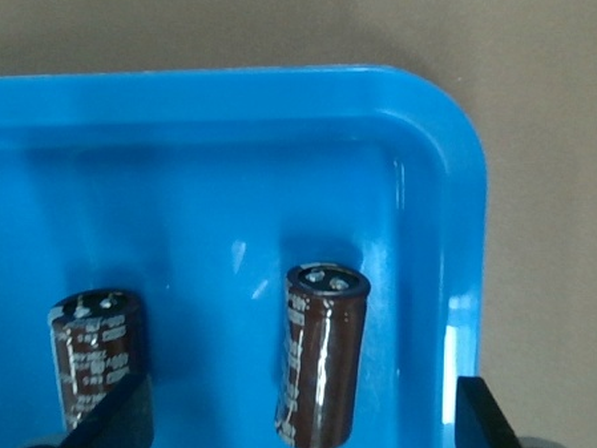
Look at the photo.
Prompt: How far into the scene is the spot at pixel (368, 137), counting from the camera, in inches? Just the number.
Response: 6.8

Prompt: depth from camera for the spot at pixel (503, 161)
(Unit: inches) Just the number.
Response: 7.0

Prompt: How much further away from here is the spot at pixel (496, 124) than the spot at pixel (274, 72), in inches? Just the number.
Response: 1.2

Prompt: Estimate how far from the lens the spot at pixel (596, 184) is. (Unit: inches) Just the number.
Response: 6.9

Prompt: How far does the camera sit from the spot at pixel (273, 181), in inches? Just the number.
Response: 7.2

